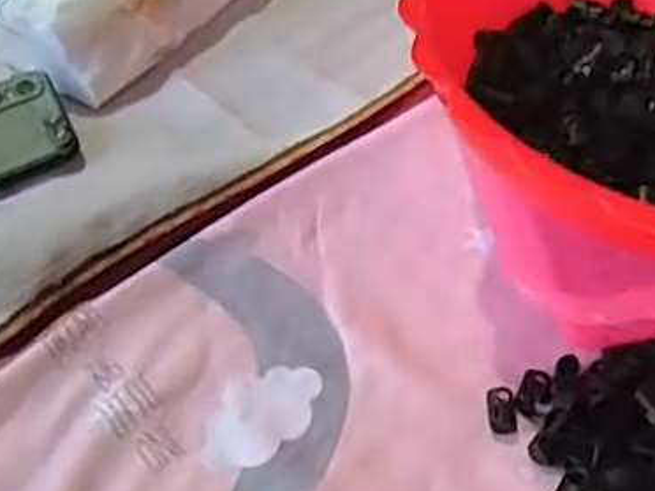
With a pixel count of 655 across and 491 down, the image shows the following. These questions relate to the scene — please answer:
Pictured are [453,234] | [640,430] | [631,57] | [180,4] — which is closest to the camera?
[640,430]

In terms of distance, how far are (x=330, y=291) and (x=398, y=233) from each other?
52mm

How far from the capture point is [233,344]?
50.1cm

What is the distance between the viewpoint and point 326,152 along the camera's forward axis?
0.576 meters

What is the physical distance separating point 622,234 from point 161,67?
1.116ft

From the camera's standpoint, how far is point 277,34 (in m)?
0.645

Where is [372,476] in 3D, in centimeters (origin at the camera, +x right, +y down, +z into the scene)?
(2.0, 10.3, 45.7)

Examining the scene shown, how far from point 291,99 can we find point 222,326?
0.175 metres

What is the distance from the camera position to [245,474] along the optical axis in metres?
0.460

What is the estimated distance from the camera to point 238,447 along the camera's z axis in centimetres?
46.7

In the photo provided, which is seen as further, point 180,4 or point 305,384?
point 180,4

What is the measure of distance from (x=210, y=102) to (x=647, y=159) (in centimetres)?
27.0

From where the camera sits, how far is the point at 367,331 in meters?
0.504

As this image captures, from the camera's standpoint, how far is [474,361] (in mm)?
491

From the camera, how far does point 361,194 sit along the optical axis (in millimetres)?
556

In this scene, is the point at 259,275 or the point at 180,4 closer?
the point at 259,275

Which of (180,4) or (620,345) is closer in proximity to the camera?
(620,345)

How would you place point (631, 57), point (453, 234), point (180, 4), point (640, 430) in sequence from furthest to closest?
point (180, 4) > point (453, 234) > point (631, 57) > point (640, 430)

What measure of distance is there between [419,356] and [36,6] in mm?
309

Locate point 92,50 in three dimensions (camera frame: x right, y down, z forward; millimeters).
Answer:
(-144, -120, 595)

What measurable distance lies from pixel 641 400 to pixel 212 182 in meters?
0.251

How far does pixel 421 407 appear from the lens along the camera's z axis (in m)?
0.477

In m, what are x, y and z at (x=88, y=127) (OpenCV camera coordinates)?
(-0.146, -0.072, 0.599)
